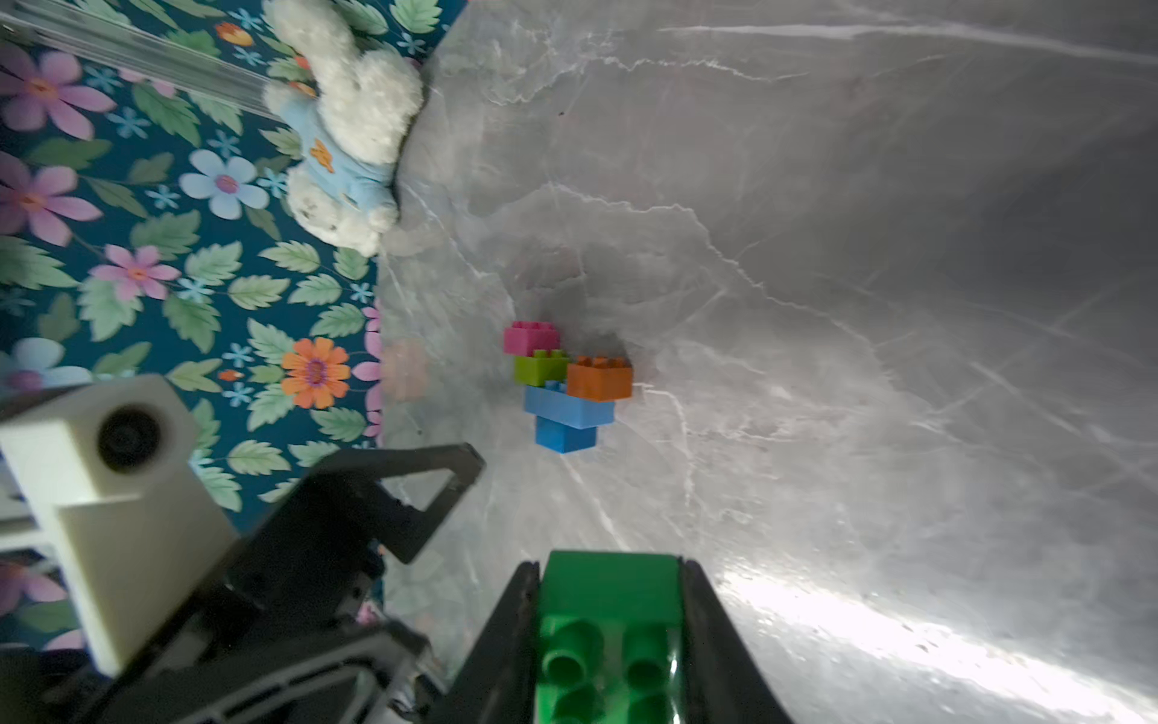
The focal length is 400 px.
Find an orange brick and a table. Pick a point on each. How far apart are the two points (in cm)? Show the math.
Orange brick: pixel (599, 377), depth: about 24.9 cm
Table: pixel (814, 251), depth: about 19.1 cm
Gap across the image: about 11.6 cm
Depth gap = 24.9 - 19.1 = 5.8 cm
Straight-line distance = sqrt(gap across the image^2 + depth gap^2) = sqrt(11.6^2 + 5.8^2) = 13.0 cm
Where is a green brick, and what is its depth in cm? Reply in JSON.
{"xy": [605, 603], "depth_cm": 8.3}
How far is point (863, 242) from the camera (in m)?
0.18
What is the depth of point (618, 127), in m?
0.28
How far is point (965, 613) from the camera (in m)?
0.15
